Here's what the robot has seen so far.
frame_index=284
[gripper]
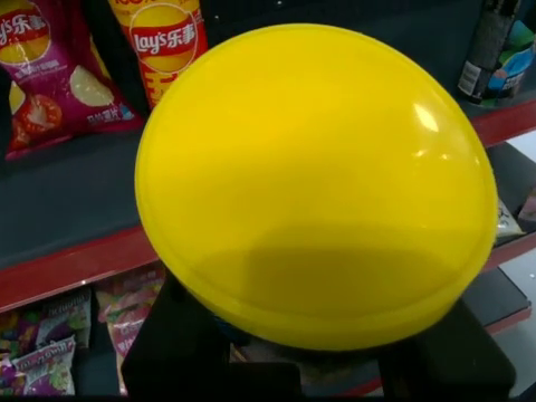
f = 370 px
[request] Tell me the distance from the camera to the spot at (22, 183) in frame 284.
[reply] ~41.5 cm
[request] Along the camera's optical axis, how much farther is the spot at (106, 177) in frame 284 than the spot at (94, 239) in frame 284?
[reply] ~6.7 cm
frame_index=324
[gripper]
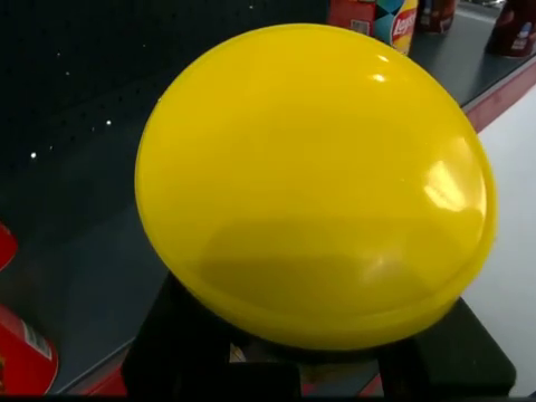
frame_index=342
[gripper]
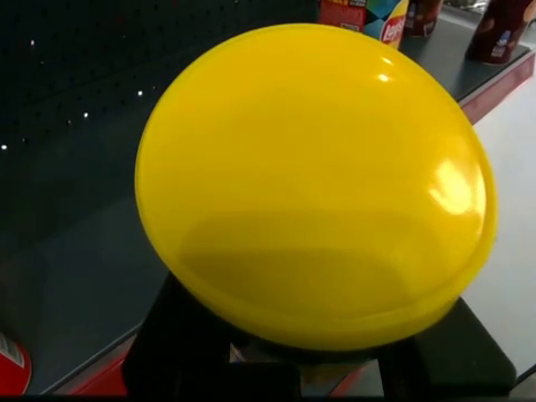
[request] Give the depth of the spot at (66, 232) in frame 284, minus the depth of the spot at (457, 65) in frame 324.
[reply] -19.2 cm
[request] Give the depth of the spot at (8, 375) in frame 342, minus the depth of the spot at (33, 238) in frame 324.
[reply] -12.7 cm
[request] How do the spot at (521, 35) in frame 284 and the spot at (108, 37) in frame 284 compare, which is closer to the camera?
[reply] the spot at (521, 35) in frame 284
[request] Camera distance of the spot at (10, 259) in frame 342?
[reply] ~31.7 cm
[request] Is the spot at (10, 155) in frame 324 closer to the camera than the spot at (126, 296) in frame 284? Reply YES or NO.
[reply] YES
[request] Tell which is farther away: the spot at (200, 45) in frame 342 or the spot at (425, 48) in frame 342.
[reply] the spot at (425, 48) in frame 342
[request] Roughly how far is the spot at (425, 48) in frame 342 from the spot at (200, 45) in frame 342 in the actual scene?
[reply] ~36.8 cm
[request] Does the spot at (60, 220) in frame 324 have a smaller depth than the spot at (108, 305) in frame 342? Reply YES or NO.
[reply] NO
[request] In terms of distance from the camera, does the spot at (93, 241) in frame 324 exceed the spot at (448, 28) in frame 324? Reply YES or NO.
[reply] NO
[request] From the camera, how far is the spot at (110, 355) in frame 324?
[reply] ~26.4 cm
